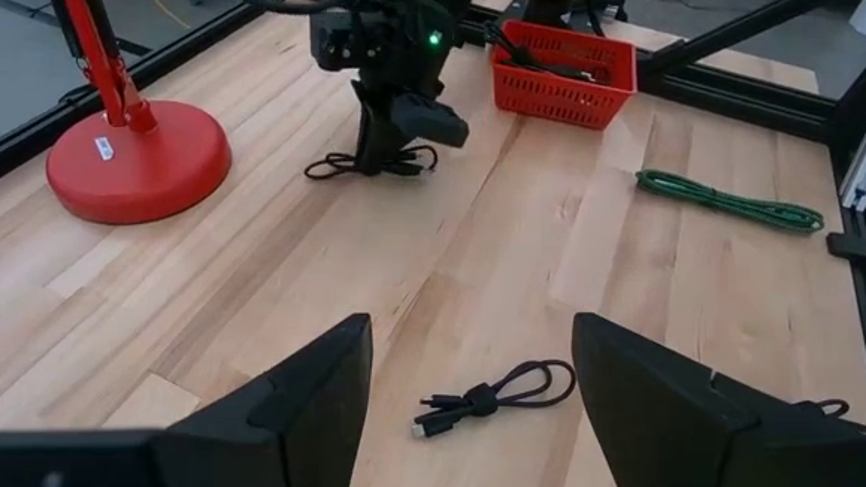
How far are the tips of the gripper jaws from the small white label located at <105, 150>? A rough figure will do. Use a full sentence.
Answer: From the fingertips, the distance to the small white label located at <105, 150> comes to 0.45 m.
